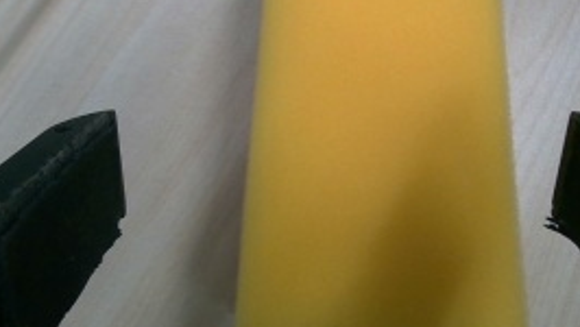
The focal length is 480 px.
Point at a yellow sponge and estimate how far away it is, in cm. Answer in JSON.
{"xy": [382, 264], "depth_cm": 11.3}
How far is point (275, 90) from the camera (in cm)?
12.3
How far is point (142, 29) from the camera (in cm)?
15.6
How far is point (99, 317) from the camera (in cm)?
13.2
